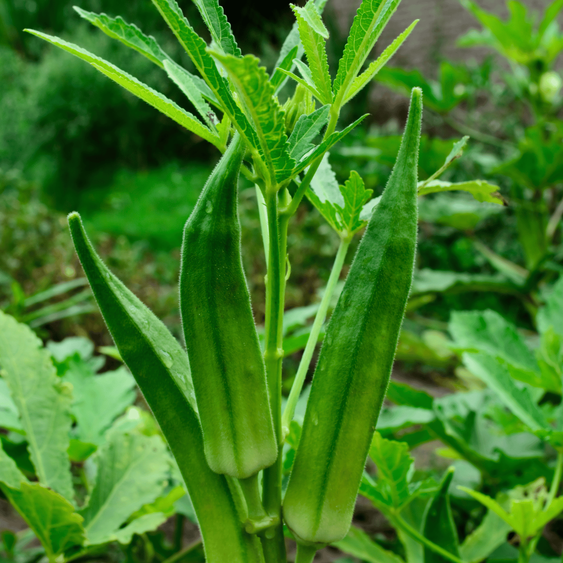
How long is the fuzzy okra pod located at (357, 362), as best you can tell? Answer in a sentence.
A ruler laid along the fuzzy okra pod located at (357, 362) would read about 154 mm.
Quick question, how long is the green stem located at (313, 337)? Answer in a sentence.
The longest visible dimension of the green stem located at (313, 337) is 70 mm.
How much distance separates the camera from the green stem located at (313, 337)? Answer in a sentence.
The green stem located at (313, 337) lies at roughly 279 mm from the camera.
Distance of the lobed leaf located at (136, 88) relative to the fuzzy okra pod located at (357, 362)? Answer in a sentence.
As the crow flies, the fuzzy okra pod located at (357, 362) to the lobed leaf located at (136, 88) is 107 mm.
